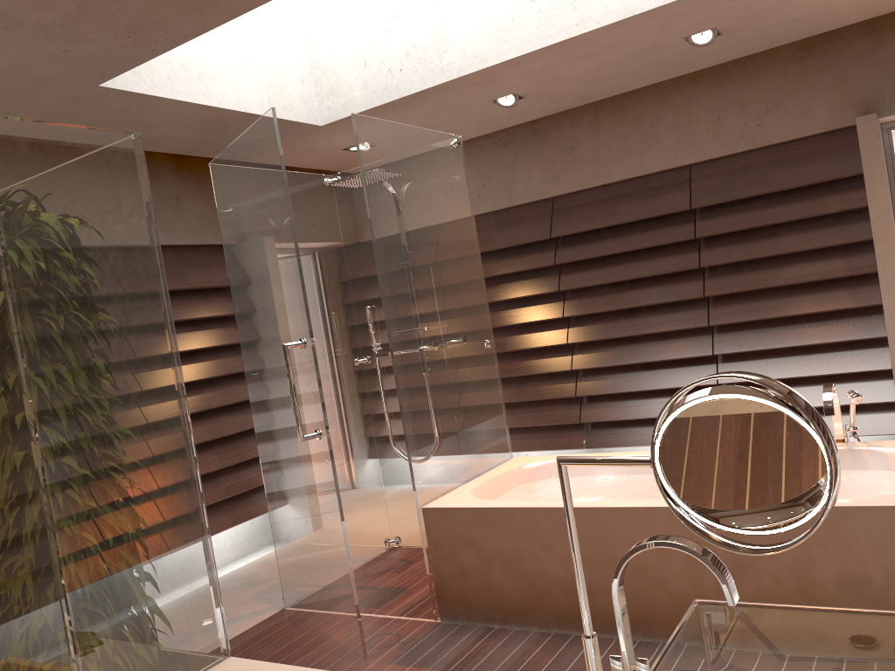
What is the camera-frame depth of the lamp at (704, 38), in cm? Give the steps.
Edge pixels: (688, 42), (720, 32)
Actual size across the line of sight ≈ 17.3 cm
Apparent size = √((720 − 688)² + (42 − 32)²) = 34 px
Focal length ≈ 780 px
Distance from the camera = focal length × actual size / apparent size = 780 × 17.3 / 34 = 396.9 cm
